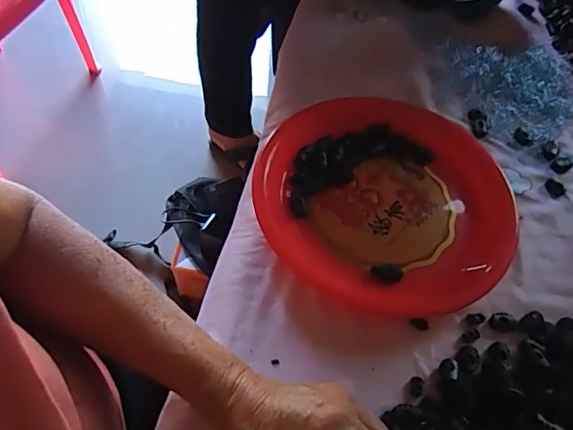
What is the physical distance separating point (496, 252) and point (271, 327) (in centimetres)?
21.6

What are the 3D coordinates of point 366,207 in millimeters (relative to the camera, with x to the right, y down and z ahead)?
(82, -8, 480)

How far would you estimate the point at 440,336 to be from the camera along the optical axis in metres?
0.420

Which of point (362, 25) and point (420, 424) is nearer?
point (420, 424)

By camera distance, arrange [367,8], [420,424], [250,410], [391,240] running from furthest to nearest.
[367,8] → [391,240] → [420,424] → [250,410]

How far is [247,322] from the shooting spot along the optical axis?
0.416 metres

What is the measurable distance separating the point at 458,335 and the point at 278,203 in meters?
0.207

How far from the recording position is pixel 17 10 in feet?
3.020

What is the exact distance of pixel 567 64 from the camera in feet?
2.042

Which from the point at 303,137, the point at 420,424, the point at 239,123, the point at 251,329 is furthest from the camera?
the point at 239,123

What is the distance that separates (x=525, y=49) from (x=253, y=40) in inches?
18.94

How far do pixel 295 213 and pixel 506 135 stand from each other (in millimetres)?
276

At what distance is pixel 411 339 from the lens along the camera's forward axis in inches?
16.47

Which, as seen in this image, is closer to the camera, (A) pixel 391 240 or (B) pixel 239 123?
(A) pixel 391 240

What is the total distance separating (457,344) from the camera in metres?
0.417

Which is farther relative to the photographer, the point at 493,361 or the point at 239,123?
the point at 239,123

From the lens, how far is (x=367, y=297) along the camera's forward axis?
426 millimetres

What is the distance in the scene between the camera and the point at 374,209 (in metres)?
0.479

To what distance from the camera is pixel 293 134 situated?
19.96 inches

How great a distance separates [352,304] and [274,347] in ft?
0.258

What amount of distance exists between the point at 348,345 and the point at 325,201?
14.6 centimetres

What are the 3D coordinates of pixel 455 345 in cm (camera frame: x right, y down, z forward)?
(14.9, 11.6, 41.6)

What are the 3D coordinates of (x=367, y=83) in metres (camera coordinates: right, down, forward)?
(0.097, -0.159, 0.567)
